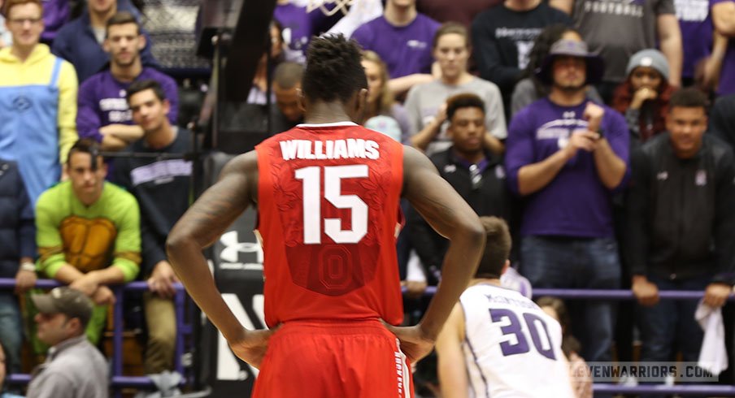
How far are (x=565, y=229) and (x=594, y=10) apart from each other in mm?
3781

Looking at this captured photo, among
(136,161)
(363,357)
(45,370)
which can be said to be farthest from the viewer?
(136,161)

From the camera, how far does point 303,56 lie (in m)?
20.8

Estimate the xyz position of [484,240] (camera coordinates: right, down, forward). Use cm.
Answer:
(44, 16, 895)

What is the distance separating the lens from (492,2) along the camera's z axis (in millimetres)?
22125

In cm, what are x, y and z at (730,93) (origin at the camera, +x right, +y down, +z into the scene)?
(325, -95, 2137)

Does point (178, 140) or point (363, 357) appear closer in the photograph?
point (363, 357)

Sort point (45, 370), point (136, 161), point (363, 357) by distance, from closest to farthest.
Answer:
point (363, 357) < point (45, 370) < point (136, 161)

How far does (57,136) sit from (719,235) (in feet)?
18.2

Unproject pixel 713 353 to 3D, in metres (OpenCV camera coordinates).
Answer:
(2.56, 1.15, 17.64)

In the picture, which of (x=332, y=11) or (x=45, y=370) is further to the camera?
(x=332, y=11)

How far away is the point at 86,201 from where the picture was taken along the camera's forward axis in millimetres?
18250

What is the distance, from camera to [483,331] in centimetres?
1184

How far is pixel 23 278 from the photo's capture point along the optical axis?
17719 millimetres

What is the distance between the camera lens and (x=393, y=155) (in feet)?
29.2

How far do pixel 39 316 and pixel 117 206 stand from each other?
2.17 m

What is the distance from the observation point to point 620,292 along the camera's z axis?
17.8 metres

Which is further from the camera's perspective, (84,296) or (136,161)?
(136,161)

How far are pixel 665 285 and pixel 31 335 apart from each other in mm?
4918

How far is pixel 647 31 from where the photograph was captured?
2159 cm

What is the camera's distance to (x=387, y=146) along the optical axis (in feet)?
29.3

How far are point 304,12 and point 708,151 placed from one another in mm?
4226

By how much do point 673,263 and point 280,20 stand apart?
15.2ft
